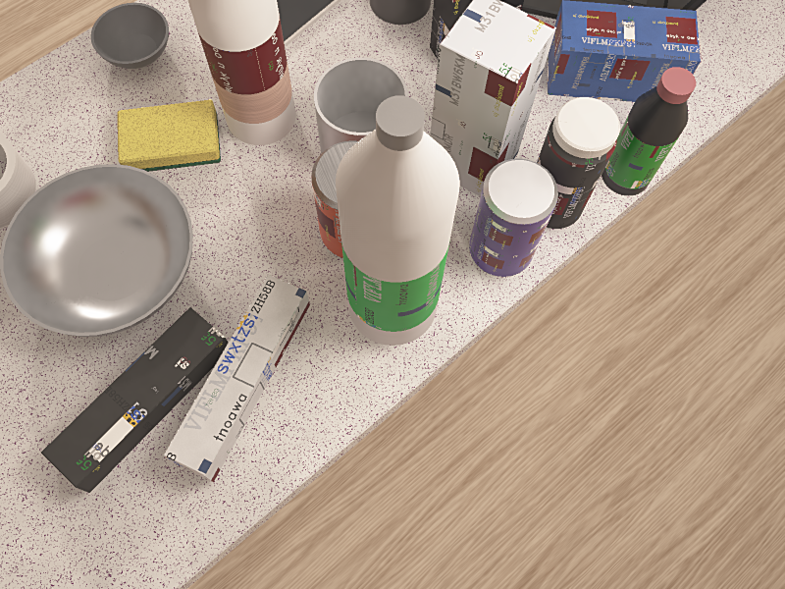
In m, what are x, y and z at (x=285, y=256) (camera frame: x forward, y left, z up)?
(0.770, 0.109, 0.038)

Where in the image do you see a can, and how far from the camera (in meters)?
(511, 216), 0.654 meters

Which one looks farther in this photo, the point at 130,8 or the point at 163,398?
the point at 130,8

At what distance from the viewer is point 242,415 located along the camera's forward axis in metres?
0.684

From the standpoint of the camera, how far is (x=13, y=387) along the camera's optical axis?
2.345ft

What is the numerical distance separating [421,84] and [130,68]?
1.055ft

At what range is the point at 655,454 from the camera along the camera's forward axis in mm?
1615

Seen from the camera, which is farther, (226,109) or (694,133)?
(694,133)

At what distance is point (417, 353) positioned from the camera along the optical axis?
2.405 feet

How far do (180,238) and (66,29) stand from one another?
5.148 ft

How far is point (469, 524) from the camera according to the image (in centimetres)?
155.4

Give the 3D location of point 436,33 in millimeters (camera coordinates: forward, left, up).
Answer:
(837, -48, 287)

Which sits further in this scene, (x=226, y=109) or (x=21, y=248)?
(x=226, y=109)

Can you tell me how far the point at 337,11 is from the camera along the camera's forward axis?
0.891m

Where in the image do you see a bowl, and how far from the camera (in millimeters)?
(96,250), 765 millimeters

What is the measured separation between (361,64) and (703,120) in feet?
1.263

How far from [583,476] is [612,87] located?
39.01 inches

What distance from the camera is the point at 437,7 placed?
80.4 cm

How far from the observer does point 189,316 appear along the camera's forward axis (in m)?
0.706
